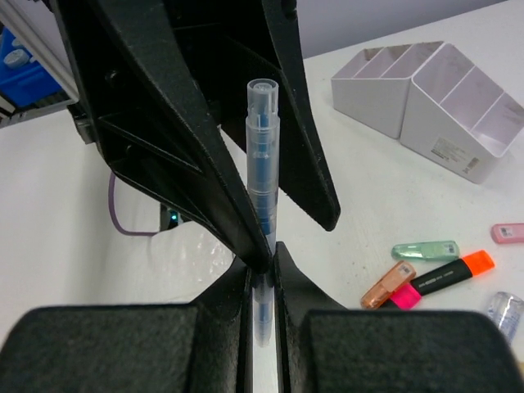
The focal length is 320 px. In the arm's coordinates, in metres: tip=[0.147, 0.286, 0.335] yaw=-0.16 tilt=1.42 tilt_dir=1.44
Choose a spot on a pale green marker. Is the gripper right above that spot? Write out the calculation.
Pale green marker: at (444, 251)
Spot straight below the gripper: (265, 240)
Error right in the picture ≈ 0.177 m
Error up in the picture ≈ 0.101 m (as if seen from straight overhead; perspective puts the point's pixel below the landing spot)
Picture right, in the arm's axes = (cos(yaw), sin(yaw)) = (cos(-0.16), sin(-0.16)) = (0.987, -0.159)
Picture up, in the arm's axes = (-sin(yaw), cos(yaw)) = (0.159, 0.987)
Move = error right × picture right + error up × picture up = 0.177 × (0.987, -0.159) + 0.101 × (0.159, 0.987) = (0.191, 0.072) m
Goal = tip + move = (0.147, 0.286) + (0.191, 0.072) = (0.338, 0.358) m
Distance to move = √(0.191² + 0.072²) = 0.204 m
Lined up (within 0.02 m)? 0.204 ≥ 0.02, so no
